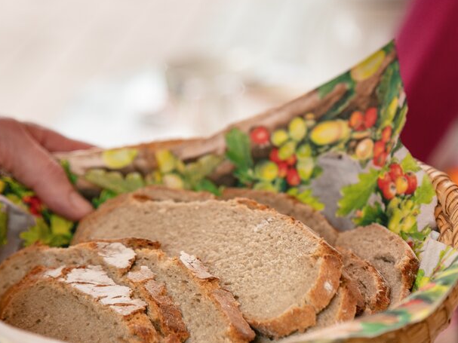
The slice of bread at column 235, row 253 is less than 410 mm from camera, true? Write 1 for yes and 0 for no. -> 0
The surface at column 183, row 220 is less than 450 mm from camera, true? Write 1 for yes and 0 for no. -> 0
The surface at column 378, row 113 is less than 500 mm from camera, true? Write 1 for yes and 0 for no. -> 0
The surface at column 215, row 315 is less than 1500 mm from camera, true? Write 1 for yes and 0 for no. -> 1
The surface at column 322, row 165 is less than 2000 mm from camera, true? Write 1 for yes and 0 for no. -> 1
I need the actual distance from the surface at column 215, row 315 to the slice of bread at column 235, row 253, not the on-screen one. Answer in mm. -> 58
